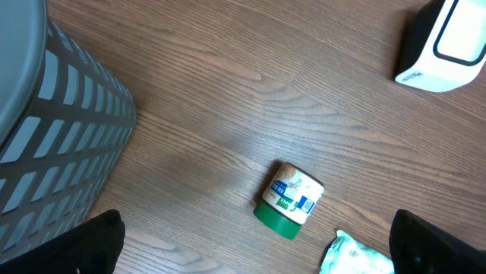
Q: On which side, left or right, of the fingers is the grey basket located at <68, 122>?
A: Left
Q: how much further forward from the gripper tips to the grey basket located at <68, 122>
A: About 7.7 cm
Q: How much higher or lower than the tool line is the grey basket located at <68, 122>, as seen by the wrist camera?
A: Up by 1.1 cm
